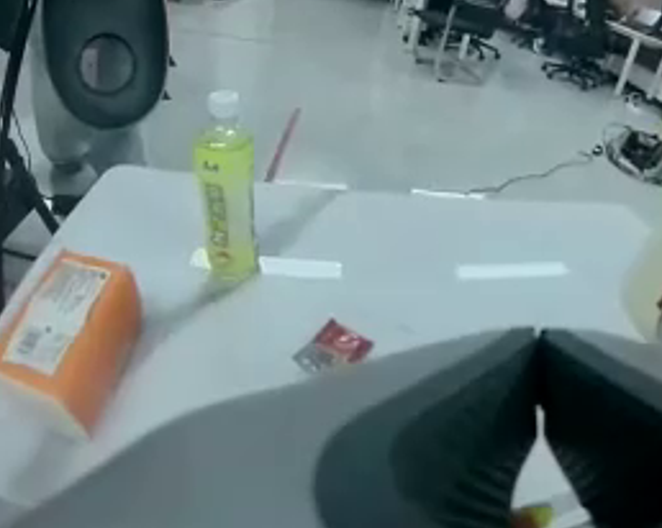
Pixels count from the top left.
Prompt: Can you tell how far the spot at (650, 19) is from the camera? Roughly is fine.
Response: 250cm

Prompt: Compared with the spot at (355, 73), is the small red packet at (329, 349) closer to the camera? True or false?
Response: True

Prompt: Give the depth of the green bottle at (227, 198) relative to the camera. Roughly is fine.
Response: 44cm

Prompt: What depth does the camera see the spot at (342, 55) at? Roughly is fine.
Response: 265cm

